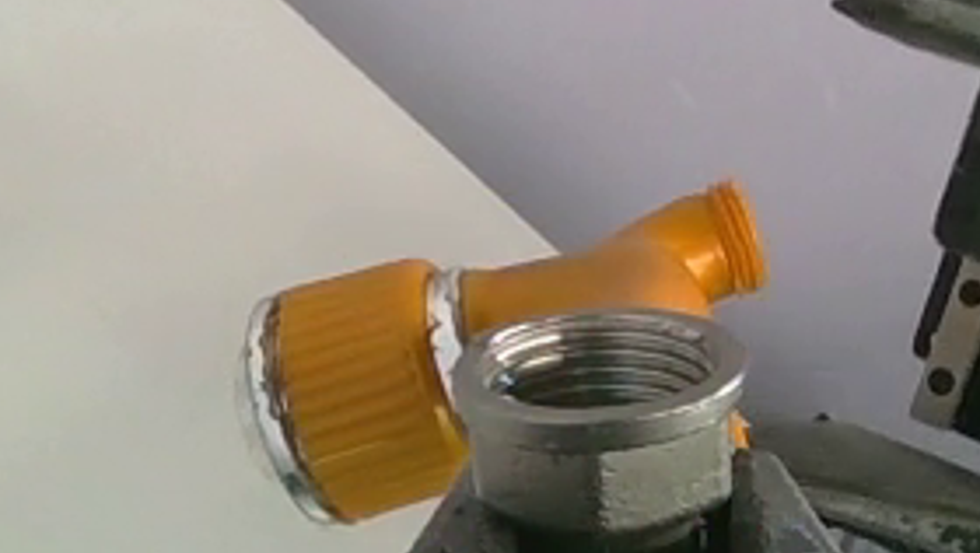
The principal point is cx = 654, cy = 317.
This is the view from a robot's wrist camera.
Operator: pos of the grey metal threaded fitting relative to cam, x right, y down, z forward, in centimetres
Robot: (-0.4, 0.8, 11.6)
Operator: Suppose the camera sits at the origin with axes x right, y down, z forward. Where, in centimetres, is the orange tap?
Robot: (-4.2, 1.1, 20.2)
